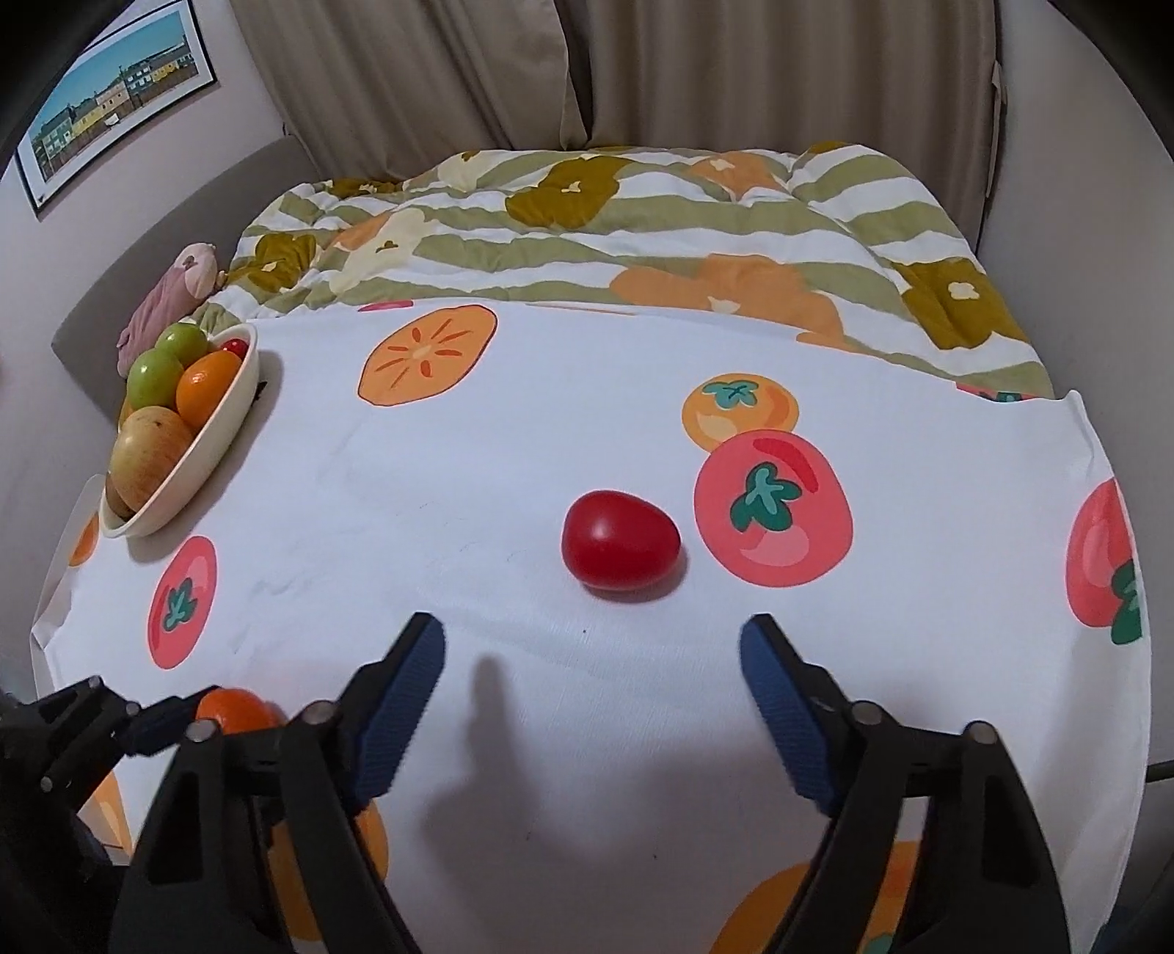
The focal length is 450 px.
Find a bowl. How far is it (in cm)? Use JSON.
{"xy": [213, 439], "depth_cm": 19.9}
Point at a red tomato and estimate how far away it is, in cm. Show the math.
Location: (621, 541)
Edges: (563, 533), (679, 550)
Size in the image = sqrt((679 - 563)^2 + (550 - 533)^2) = 117 px
True size ≈ 3.5 cm
Depth = focal length * true size / size in the image = 450 * 3.5 / 117 = 13.5 cm
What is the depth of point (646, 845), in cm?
9.9
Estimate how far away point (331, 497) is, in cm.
18.5
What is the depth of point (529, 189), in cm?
75.3
